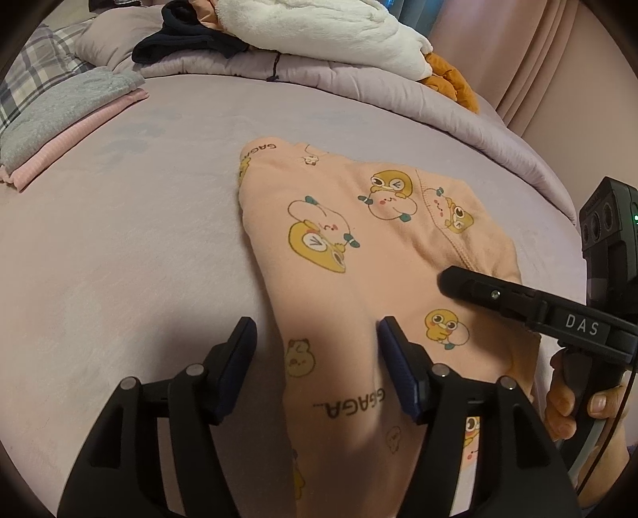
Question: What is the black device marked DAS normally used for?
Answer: Gripping and picking up objects

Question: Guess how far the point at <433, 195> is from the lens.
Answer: About 16.8 cm.

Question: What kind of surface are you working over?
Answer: You are working over a soft, pale fabric surface that looks like a bed.

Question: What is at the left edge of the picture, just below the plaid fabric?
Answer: It is a small stack of folded cloth, with a grey piece on top of a pink one.

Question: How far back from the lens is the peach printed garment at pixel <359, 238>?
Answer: About 13.9 cm.

